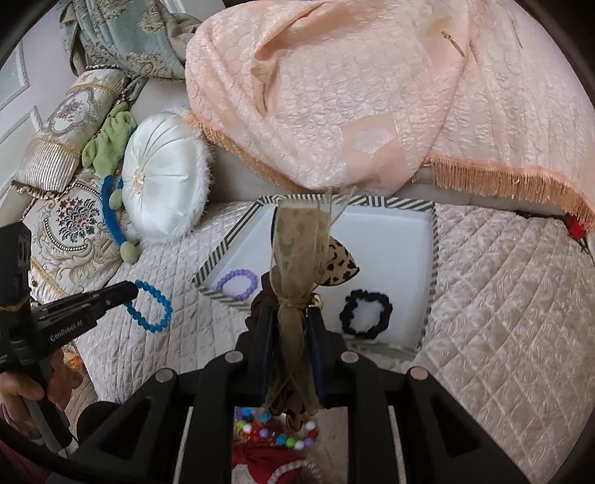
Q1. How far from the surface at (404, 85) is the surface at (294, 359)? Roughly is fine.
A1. 37 cm

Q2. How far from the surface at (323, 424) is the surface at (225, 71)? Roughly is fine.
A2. 55 cm

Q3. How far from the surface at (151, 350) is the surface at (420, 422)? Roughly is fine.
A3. 39 cm

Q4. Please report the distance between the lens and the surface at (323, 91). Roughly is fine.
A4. 32 cm

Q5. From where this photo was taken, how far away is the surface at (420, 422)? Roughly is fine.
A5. 4 cm

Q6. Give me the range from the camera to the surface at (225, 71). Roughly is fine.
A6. 31 cm

